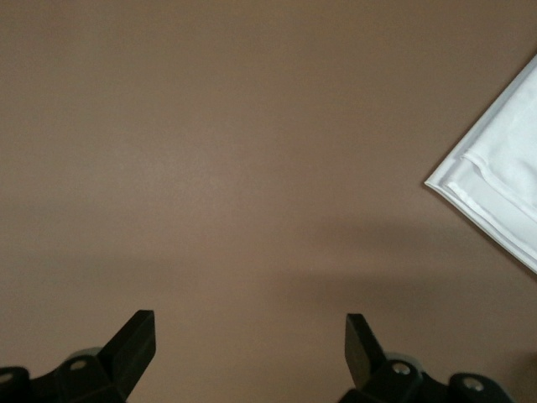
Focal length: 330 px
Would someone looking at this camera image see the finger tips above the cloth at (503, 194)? No.
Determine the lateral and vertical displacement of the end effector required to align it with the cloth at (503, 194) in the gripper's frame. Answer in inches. Right by 10.6 in and up by 2.2 in.
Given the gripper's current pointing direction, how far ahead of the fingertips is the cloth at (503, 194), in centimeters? About 20.3 cm.
